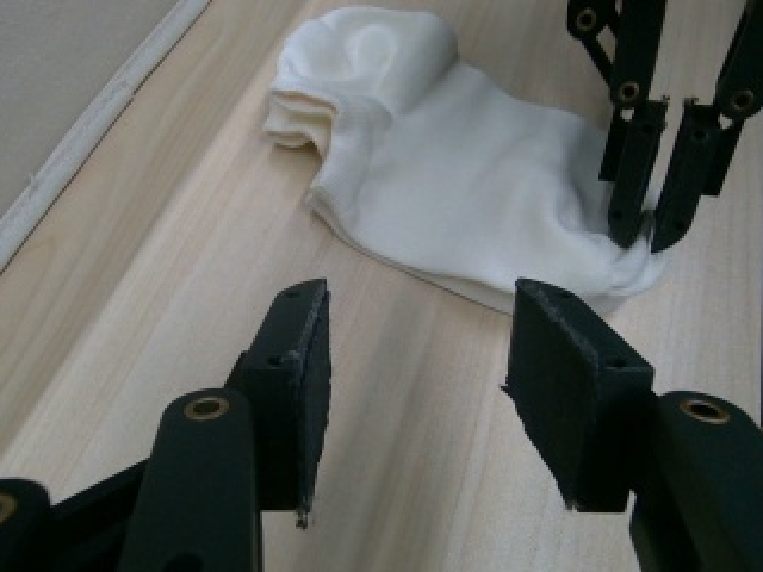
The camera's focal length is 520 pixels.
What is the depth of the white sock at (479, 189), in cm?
18.3
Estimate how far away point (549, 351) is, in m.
0.09
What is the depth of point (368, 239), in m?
0.18
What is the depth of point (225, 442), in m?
0.06
